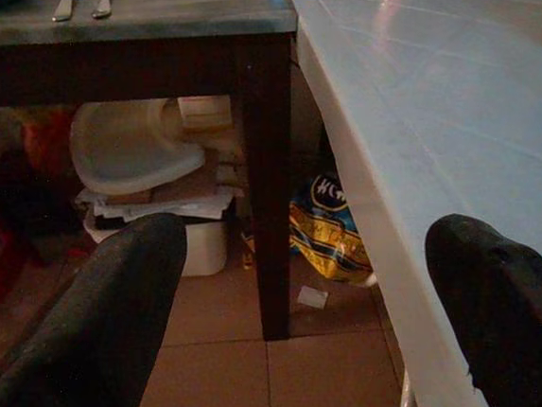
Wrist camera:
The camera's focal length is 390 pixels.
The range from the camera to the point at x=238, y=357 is 85 centimetres.
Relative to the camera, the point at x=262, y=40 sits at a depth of 40 centimetres.
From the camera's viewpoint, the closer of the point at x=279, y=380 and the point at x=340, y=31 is the point at x=340, y=31.
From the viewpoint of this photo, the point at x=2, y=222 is 87 centimetres away.
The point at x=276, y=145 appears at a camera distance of 50 centimetres.
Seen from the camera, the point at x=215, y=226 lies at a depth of 90 centimetres.
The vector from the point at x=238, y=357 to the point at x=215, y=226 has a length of 30 centimetres.
